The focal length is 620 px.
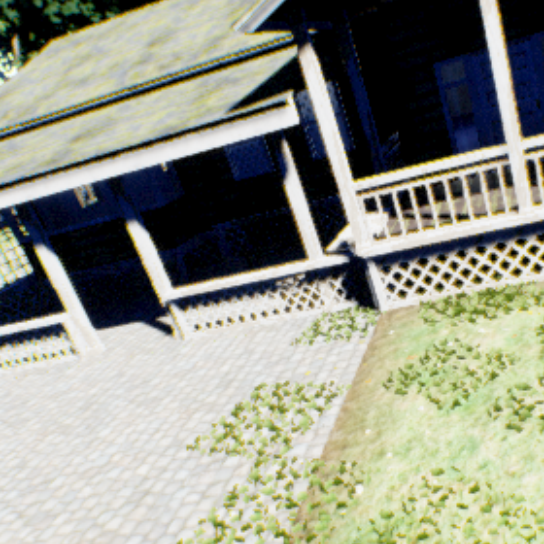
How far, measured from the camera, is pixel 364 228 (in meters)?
9.57

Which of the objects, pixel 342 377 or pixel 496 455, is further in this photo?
pixel 342 377

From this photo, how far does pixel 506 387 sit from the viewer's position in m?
6.51

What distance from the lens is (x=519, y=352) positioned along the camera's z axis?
7.13 metres

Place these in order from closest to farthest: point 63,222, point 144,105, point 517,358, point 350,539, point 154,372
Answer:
point 350,539 → point 517,358 → point 154,372 → point 144,105 → point 63,222

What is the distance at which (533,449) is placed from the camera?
536cm

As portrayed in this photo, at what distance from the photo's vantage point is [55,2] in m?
36.9

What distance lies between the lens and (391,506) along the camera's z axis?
17.6 feet

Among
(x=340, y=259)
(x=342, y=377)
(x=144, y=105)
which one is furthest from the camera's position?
(x=144, y=105)

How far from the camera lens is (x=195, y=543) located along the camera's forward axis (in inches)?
234

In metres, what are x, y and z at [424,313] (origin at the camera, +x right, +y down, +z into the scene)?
(2.36, 0.65, 9.21)

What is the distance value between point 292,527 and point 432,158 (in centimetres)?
895

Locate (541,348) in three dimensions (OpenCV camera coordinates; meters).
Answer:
(3.26, 0.93, 7.03)

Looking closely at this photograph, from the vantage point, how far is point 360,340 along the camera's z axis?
9.10 m

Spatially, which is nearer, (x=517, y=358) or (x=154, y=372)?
(x=517, y=358)

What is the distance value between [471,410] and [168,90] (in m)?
9.83

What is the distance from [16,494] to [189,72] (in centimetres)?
881

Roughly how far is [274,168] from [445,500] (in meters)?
10.9

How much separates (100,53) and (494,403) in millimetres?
14906

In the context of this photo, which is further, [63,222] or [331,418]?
[63,222]

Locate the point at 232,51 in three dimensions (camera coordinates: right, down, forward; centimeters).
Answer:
(-65, -429, 1316)

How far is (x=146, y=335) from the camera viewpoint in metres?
13.0

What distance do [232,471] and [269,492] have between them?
2.68 ft
